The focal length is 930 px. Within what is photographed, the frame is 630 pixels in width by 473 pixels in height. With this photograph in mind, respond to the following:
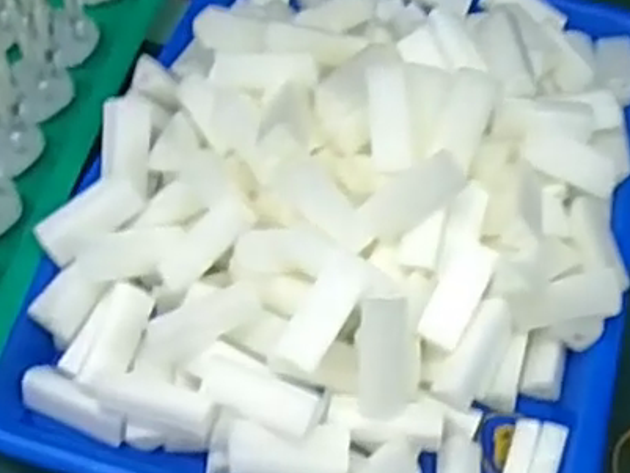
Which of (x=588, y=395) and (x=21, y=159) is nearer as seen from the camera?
(x=588, y=395)

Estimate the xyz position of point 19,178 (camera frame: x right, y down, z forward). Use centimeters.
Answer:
(-14.2, -2.8, 45.3)

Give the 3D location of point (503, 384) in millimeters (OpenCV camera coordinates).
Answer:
(80, 63, 392)

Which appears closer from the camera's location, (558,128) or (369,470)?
(369,470)

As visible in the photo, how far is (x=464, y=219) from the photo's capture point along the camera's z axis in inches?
15.64

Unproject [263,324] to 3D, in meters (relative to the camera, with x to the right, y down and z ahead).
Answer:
(-0.021, 0.035, 0.375)

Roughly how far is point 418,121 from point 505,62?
0.058 metres

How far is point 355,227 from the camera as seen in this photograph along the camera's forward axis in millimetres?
391

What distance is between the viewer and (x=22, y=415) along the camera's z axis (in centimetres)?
38.8

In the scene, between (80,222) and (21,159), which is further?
(21,159)

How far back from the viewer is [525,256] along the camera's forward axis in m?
0.384

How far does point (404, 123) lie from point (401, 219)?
42mm

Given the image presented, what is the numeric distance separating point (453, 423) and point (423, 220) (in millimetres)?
84

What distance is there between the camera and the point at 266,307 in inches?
14.55

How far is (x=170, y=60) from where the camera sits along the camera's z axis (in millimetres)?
460

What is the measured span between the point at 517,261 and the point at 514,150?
6.1 cm

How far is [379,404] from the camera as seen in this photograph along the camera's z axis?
0.359 meters

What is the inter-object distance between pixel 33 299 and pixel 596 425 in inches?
9.24

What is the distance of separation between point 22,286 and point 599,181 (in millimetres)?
258

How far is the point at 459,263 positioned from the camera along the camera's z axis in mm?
388

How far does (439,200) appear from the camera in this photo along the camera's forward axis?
0.386 metres

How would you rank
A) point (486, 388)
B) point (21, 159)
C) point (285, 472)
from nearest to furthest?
point (285, 472) → point (486, 388) → point (21, 159)

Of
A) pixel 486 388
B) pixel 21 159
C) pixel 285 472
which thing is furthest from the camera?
pixel 21 159
